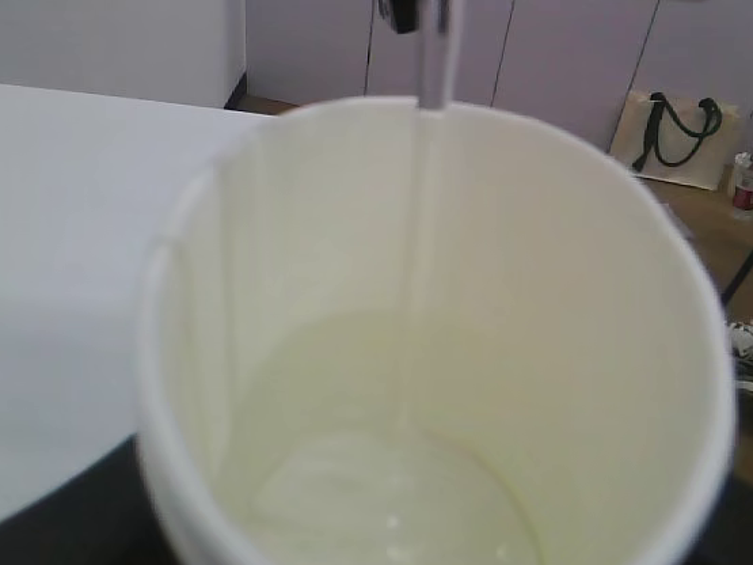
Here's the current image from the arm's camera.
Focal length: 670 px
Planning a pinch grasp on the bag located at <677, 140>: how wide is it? about 26.6 cm
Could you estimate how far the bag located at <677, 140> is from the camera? about 215.9 cm
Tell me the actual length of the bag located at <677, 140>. about 37.5 cm
